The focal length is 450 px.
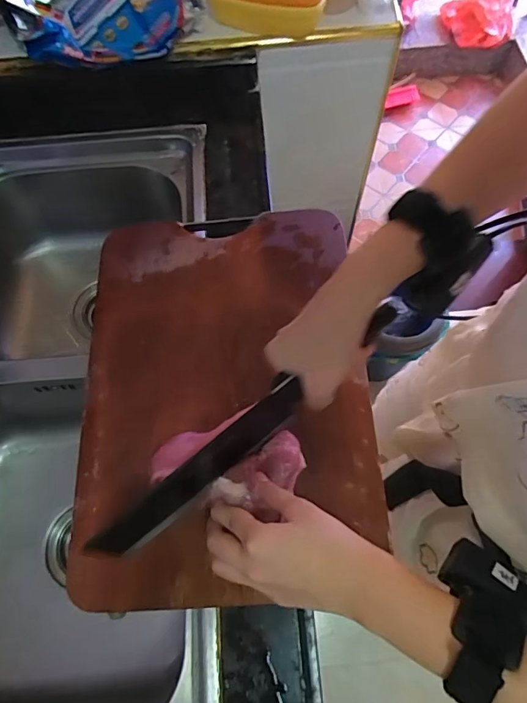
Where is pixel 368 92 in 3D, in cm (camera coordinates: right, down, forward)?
(15.9, -39.1, 68.0)

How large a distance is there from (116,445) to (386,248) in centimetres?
30.0

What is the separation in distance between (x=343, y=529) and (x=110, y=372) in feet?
0.904

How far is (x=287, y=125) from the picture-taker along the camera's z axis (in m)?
0.710

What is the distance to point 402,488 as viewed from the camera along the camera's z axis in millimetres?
496

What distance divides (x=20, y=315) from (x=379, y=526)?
2.033 ft

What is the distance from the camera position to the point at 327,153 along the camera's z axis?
772 millimetres

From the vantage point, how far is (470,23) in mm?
1716

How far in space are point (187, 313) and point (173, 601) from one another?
26.8 cm

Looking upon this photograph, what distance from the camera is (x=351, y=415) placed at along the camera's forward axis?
1.381ft

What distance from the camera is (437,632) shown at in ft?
0.857

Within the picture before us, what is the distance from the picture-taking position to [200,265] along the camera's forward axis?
501mm

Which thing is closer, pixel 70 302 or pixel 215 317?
pixel 215 317

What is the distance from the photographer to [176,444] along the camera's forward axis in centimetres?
39.1

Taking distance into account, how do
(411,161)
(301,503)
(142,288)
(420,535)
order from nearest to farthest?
(301,503)
(420,535)
(142,288)
(411,161)

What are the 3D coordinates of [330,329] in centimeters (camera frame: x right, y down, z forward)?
(4.6, -1.5, 31.0)

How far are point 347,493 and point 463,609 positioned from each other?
14.3 cm

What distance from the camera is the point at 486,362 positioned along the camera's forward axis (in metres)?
0.347

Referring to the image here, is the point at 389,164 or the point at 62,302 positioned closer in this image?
the point at 62,302

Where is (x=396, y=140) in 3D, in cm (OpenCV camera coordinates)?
(51.0, -81.0, 172.8)

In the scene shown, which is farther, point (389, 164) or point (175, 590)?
point (389, 164)

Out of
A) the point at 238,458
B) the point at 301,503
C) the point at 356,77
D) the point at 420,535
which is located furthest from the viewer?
the point at 356,77

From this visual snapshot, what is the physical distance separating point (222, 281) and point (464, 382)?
26.2 cm
